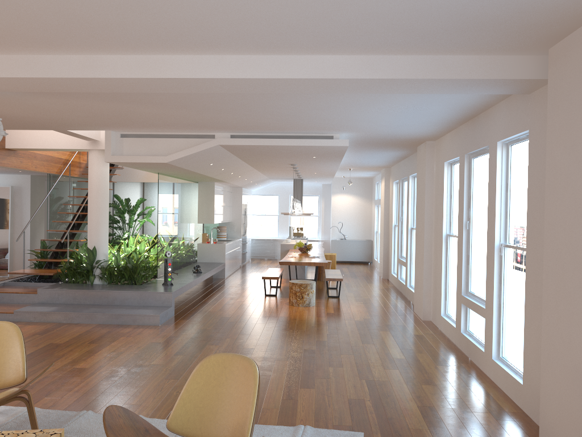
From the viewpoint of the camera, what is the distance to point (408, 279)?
9.66 meters

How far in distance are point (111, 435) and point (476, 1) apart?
119 inches

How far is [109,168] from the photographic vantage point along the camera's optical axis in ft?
36.4

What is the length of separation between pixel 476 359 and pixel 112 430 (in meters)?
4.07

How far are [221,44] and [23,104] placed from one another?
2.95 meters

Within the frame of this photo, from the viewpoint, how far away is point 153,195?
12648 mm

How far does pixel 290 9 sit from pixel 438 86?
158cm

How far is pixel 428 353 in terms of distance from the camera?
5.87 metres

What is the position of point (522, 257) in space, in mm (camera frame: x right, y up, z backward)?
(2048, -345, -4467)

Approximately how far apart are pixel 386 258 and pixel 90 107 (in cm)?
850

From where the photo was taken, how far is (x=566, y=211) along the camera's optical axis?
327 cm

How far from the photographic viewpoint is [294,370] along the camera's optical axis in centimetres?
515

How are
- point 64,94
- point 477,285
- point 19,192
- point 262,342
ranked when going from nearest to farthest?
point 64,94 < point 477,285 < point 262,342 < point 19,192

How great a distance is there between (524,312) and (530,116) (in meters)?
1.61

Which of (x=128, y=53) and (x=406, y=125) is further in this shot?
(x=406, y=125)

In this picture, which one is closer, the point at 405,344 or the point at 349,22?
the point at 349,22

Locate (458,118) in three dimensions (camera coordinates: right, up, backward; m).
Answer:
(1.91, 1.14, -5.74)

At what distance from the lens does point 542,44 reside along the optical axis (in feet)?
11.3

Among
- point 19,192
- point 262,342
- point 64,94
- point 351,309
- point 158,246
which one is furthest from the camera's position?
point 19,192

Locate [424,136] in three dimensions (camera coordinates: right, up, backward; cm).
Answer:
(188, 116, -710)

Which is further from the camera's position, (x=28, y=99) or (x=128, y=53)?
(x=28, y=99)

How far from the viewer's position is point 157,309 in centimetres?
734

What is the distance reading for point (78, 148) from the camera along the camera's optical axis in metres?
8.25
